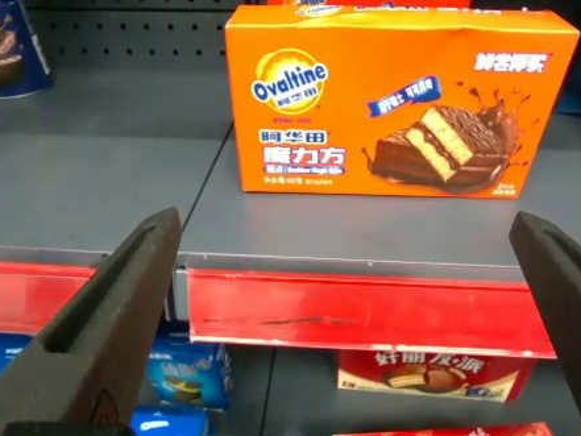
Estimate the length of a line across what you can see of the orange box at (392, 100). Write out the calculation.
Actual span: about 18.4 cm
Opposite edges: (232, 96), (552, 105)
Span in the image = sqrt((552 - 232)^2 + (105 - 96)^2) = 320 px
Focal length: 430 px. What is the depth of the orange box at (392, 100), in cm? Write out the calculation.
Depth = focal length * actual span / span in the image = 430 * 18.4 / 320 = 24.7 cm
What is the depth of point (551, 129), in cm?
36.2
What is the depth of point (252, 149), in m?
0.26
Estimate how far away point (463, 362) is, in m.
0.58
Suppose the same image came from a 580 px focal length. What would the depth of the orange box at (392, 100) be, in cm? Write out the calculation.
Depth = focal length * actual span / span in the image = 580 * 18.4 / 320 = 33.4 cm
